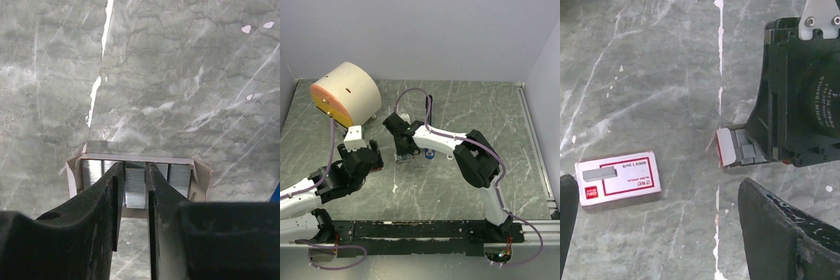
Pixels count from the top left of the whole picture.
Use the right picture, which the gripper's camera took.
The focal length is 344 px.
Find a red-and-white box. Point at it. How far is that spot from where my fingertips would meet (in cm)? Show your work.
Where the fingertips would meet: pixel (656, 184), depth ~ 14.9 cm
Red-and-white box: pixel (619, 180), depth ~ 29.2 cm
Ahead = object depth - fingertip depth = 29.2 - 14.9 = 14.3 cm
Right of the fingertips ~ -3.7 cm
Down from the fingertips ~ 1.3 cm
Distance = sqrt(ahead**2 + right**2 + down**2) = sqrt(14.3**2 + (-3.7)**2 + 1.3**2) = 14.8 cm
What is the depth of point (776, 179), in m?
0.34
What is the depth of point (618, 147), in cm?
31.4
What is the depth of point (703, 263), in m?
0.30
